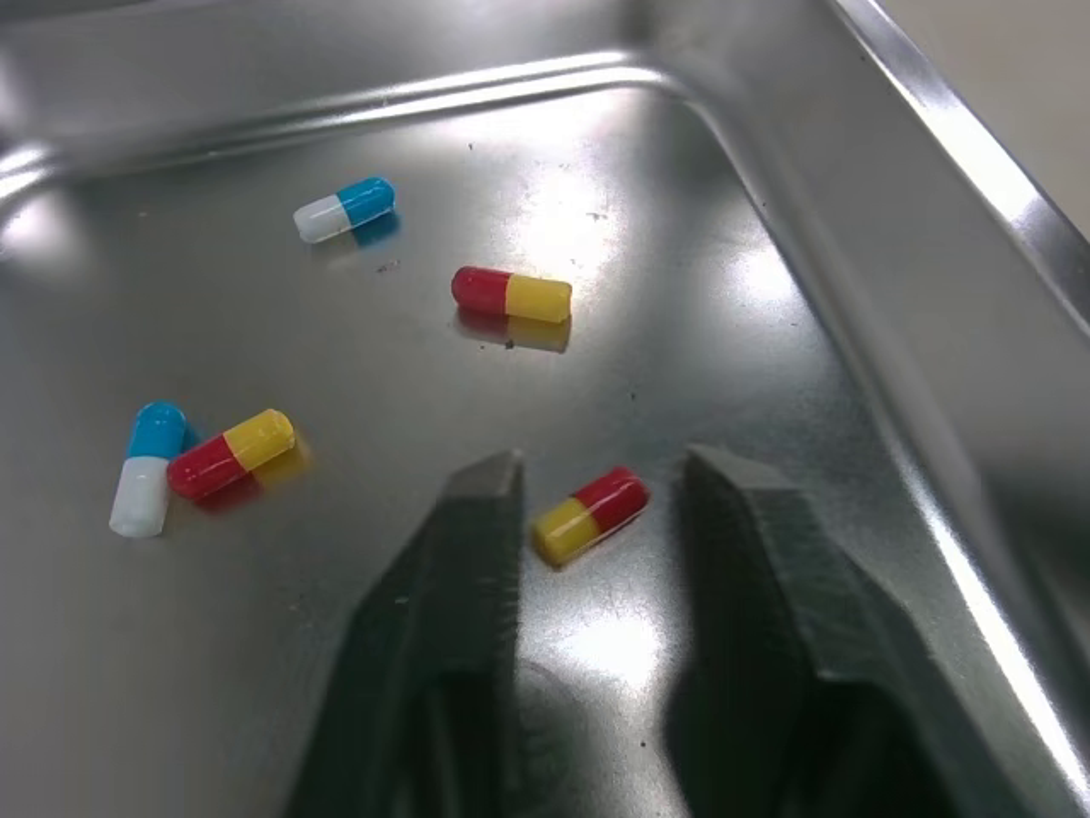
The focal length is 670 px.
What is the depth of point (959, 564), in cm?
9.3
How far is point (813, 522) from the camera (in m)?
0.08
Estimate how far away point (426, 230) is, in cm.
13.0
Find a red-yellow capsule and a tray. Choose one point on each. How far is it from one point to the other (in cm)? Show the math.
Red-yellow capsule: at (591, 517), depth ≈ 9.7 cm
Tray: at (954, 428), depth ≈ 9.7 cm
Offset in the image plane ≈ 5.5 cm
Depth offset = 9.7 − 9.7 = 0.0 cm
Straight-line distance = √(offset in the image plane² + depth offset²) = √(5.5² + 0.0²) = 5.5 cm
